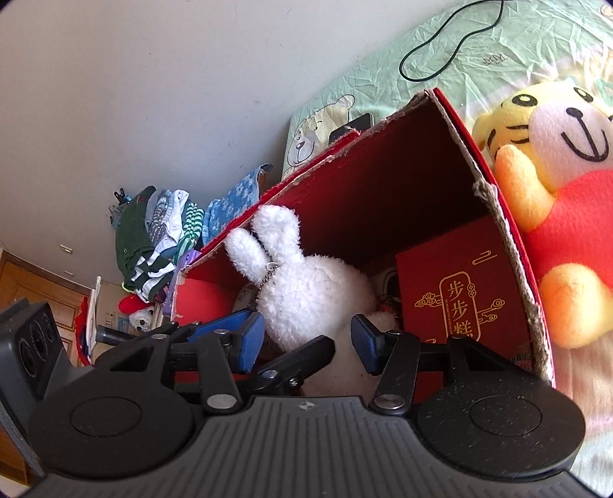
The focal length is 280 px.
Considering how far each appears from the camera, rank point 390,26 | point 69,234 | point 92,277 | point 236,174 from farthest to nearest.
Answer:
point 92,277
point 69,234
point 236,174
point 390,26

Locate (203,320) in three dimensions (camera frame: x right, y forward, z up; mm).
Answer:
(-113, 287, -77)

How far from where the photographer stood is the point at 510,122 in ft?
0.405

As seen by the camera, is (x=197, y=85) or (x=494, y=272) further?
(x=197, y=85)

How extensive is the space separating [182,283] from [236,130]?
44.5cm

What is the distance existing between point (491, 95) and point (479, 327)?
24.3cm

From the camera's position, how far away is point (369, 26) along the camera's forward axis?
0.373m

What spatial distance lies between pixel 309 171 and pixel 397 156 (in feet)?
0.175

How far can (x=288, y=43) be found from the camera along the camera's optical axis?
1.358 feet

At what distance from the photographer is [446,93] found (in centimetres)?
27.1

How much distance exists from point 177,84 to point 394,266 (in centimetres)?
56.4

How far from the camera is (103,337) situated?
72.3cm

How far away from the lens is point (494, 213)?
7.8 cm

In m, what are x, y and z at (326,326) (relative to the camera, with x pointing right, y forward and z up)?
(0.011, 0.166, -0.046)

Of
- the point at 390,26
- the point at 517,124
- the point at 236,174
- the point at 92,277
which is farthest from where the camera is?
the point at 92,277

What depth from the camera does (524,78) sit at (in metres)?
0.193

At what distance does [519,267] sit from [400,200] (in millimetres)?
122

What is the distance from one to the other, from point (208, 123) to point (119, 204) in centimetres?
47.2

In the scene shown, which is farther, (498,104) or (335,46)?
(335,46)

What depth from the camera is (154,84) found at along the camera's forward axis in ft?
1.551

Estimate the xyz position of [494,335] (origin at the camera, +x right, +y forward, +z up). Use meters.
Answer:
(0.105, 0.131, -0.049)

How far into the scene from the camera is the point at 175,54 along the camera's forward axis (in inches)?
16.38

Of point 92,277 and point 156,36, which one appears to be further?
point 92,277
